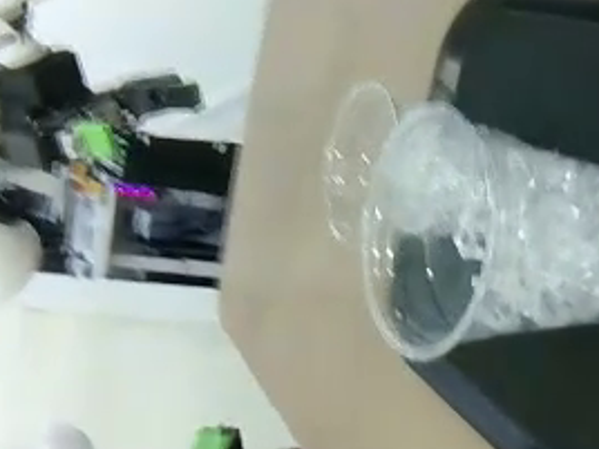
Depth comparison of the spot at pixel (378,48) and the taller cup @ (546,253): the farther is the spot at pixel (378,48).
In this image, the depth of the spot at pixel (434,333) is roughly 292 mm.
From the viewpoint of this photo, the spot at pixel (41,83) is 619 mm away.
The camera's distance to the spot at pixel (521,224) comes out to 269 mm.
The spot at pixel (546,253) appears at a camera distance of 279 mm.
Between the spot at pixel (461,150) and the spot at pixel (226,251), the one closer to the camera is the spot at pixel (461,150).
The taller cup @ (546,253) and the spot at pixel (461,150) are 49 mm apart.
